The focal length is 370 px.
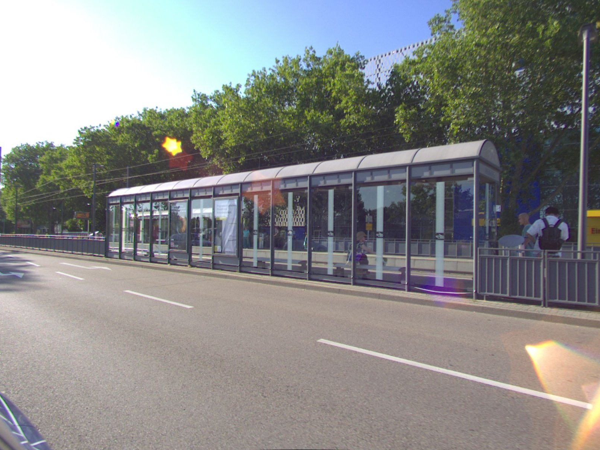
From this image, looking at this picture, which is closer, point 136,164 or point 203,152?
point 203,152

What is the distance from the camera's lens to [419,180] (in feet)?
27.4

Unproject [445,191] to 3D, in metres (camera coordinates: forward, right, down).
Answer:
(7.44, 2.91, -0.65)

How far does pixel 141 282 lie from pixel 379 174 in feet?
23.5

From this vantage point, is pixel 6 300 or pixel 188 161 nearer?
pixel 6 300

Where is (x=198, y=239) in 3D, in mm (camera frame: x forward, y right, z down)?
(12831, -3460, 475)

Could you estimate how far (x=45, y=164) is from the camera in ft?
253

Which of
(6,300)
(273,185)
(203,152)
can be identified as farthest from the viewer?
(203,152)

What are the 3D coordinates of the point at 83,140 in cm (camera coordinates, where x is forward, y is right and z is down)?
(5333, -3058, -1161)

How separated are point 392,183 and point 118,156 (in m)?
51.5

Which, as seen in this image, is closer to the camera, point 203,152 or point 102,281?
point 102,281

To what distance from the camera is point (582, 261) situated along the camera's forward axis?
5998 millimetres

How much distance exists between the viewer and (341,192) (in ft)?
37.3

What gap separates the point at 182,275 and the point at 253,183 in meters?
3.93

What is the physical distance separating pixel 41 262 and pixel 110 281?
9.30 meters

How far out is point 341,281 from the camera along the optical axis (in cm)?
908

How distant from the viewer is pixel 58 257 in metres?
19.9

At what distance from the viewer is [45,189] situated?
74544mm

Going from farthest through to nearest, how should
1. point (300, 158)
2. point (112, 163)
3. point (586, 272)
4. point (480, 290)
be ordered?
1. point (112, 163)
2. point (300, 158)
3. point (480, 290)
4. point (586, 272)

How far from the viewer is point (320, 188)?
10.1 metres

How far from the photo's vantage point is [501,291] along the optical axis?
678 cm

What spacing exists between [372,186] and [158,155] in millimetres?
41879

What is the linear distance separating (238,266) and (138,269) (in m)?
4.93
